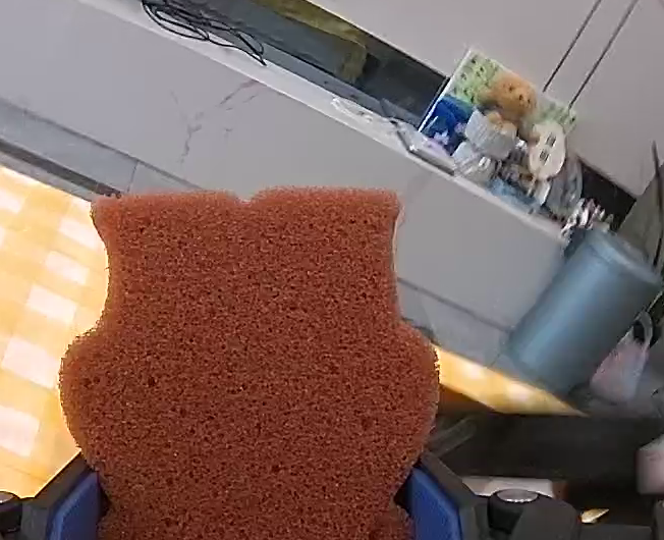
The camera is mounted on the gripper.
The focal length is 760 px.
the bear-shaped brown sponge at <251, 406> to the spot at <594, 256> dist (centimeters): 173.6
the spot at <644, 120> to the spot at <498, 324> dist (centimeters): 71.2
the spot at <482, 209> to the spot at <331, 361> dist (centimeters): 172.6
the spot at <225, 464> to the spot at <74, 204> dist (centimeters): 46.6
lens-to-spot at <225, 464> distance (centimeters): 11.7
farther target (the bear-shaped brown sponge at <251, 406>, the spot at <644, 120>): spot at <644, 120>
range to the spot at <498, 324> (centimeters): 194.8
